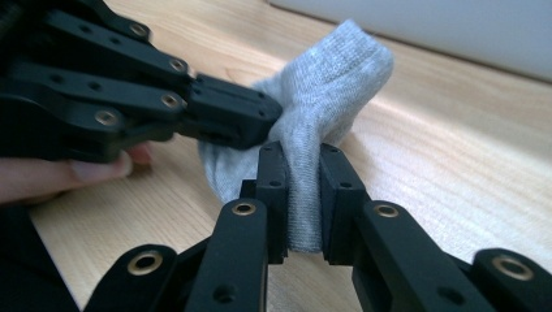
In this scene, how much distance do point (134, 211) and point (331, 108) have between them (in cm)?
10.9

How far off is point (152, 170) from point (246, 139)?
71 millimetres

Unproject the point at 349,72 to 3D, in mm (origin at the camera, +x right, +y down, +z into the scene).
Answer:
(25, -28, 94)

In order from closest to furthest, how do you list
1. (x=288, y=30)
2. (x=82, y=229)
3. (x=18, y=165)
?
1. (x=18, y=165)
2. (x=82, y=229)
3. (x=288, y=30)

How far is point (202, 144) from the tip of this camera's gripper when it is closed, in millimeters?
48

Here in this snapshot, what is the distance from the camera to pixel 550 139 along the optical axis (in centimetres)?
12.0

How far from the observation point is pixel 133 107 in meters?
0.094

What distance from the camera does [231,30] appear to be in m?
0.215

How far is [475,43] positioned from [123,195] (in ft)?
0.641

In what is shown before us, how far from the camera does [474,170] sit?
11.9 cm

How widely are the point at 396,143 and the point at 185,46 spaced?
169 millimetres

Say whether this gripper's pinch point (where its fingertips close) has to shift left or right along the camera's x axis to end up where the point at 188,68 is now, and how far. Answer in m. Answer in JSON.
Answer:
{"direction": "left", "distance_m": 0.045}

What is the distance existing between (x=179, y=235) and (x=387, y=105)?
12.1cm

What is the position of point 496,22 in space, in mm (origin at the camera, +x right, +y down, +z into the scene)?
(100, -61, 128)

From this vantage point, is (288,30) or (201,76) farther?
(288,30)

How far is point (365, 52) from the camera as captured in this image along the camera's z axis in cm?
9.2

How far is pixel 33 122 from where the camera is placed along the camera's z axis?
81 millimetres

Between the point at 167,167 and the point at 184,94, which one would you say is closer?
the point at 184,94

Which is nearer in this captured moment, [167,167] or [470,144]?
[470,144]

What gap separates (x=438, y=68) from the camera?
15.4 cm

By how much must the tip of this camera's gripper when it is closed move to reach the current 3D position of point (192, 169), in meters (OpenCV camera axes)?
(-0.052, 0.001, 0.035)

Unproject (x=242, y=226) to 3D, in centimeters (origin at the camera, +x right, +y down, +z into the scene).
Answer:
(-0.7, 1.5, 6.1)

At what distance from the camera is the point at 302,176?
0.278ft

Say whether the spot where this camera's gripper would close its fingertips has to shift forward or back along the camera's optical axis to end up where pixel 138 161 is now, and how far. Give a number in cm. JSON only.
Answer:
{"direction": "forward", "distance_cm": 3.0}

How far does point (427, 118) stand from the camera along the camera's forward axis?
0.138 metres

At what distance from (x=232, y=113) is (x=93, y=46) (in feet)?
0.183

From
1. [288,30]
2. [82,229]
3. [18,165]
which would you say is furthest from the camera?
[288,30]
